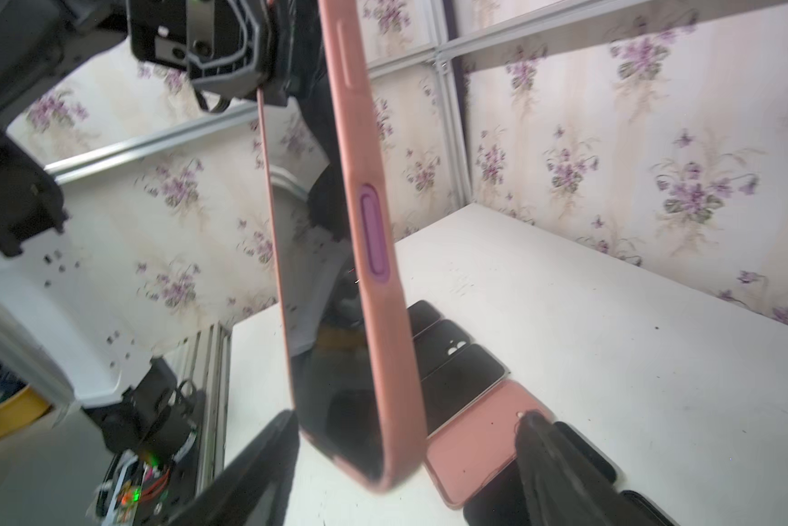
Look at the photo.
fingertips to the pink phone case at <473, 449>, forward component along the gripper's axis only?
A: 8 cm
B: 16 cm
B

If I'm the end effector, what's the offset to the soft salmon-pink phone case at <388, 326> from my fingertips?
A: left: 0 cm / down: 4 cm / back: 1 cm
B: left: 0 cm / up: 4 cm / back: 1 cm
B

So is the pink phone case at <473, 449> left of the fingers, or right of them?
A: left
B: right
B

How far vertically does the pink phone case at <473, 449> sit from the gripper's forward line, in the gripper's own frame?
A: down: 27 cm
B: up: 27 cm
A

